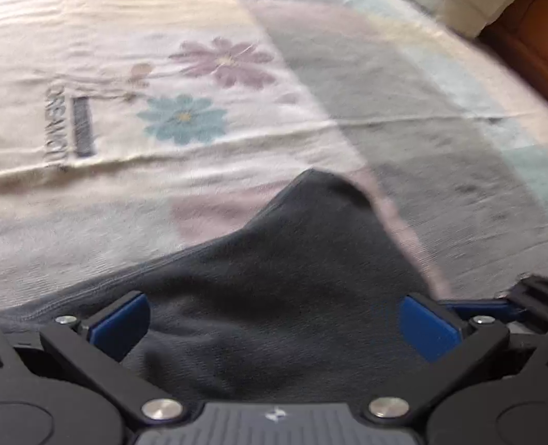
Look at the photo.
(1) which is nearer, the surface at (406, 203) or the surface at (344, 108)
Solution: the surface at (406, 203)
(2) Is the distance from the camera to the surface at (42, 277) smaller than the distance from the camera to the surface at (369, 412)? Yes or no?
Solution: no
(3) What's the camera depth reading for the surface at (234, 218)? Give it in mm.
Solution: 243 mm
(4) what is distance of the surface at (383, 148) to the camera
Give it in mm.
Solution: 344 mm
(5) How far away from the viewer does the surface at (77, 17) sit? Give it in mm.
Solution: 341 mm
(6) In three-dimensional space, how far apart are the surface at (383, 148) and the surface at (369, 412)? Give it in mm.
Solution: 312 mm
